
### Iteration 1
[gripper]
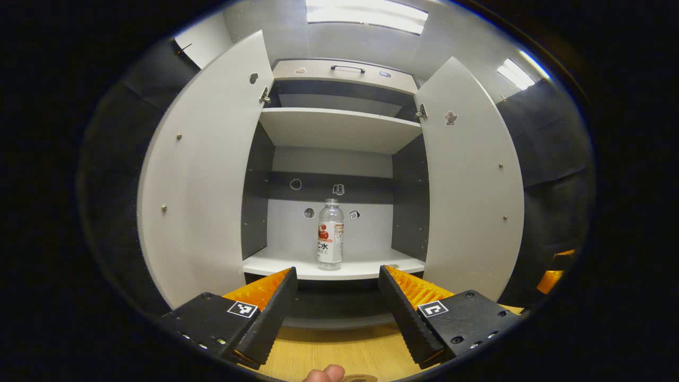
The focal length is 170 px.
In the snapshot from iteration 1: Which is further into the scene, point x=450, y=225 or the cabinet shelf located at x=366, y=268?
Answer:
cabinet shelf located at x=366, y=268
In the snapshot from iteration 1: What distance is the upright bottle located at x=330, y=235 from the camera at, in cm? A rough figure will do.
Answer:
37

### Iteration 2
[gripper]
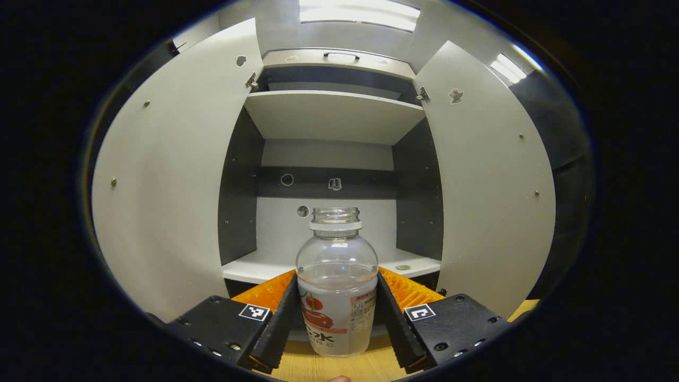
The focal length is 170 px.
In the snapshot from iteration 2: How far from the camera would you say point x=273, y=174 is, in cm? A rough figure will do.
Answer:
51
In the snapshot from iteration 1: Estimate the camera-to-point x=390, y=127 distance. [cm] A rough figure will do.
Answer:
44

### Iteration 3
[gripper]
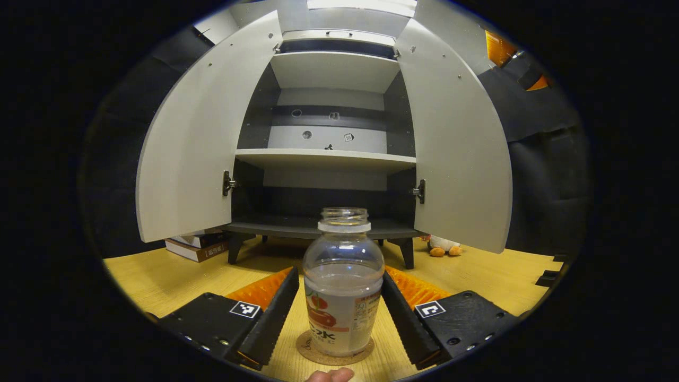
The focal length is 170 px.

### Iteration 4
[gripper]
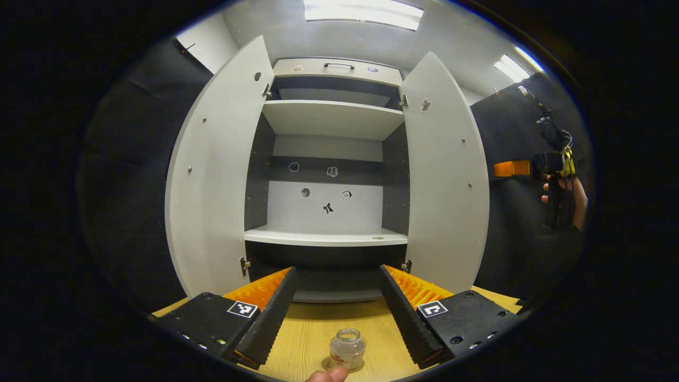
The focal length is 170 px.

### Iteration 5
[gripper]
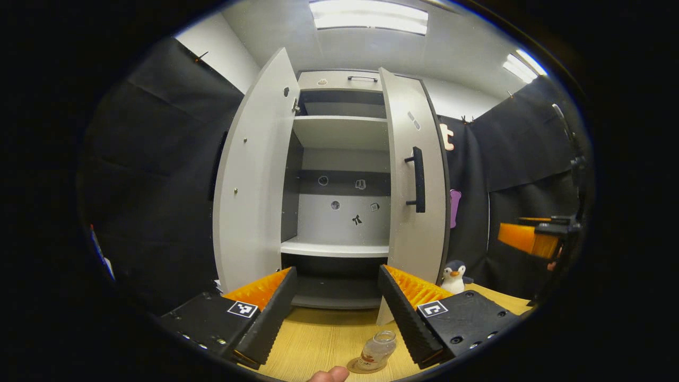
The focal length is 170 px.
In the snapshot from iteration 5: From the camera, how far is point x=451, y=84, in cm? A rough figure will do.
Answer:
119
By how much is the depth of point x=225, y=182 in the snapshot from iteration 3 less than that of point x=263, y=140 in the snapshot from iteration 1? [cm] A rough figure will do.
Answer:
14
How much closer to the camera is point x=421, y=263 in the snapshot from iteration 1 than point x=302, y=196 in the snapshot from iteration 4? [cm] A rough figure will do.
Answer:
26
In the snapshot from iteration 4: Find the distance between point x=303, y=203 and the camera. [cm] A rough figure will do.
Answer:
66
